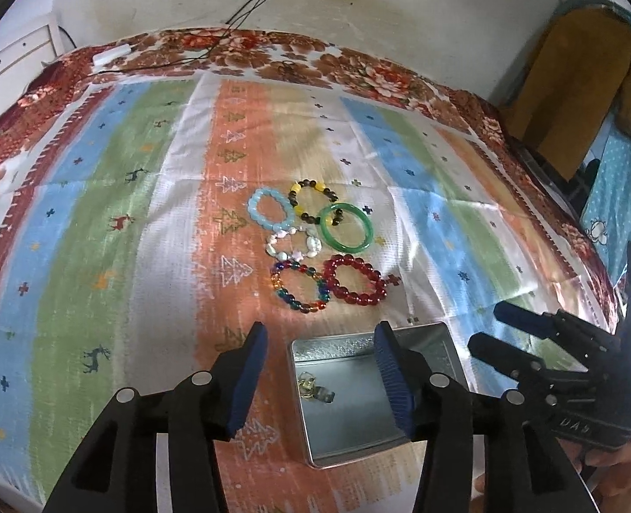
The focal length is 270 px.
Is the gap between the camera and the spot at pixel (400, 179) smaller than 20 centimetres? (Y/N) N
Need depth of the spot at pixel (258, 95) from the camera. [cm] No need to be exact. 52 centimetres from the camera.
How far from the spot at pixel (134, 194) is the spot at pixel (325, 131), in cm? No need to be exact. Estimated: 37 centimetres.
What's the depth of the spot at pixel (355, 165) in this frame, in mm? The camera is 444 millimetres from the spot at pixel (355, 165).
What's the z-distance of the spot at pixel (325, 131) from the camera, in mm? Its depth is about 491 millimetres.
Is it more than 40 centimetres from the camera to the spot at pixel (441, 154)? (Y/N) Y
